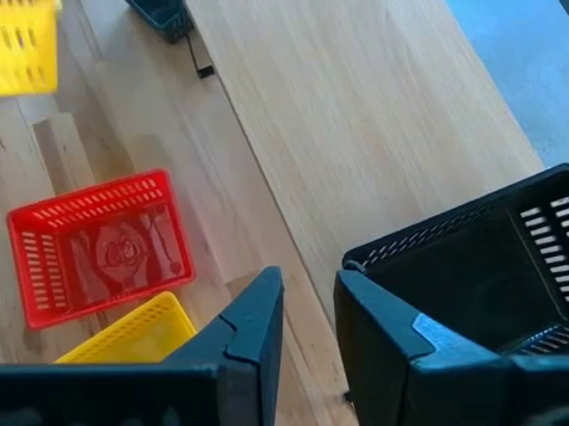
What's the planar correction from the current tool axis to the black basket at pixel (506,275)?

Right by 15.4 cm / down by 7.9 cm.

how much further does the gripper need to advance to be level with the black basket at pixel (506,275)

14.3 cm.

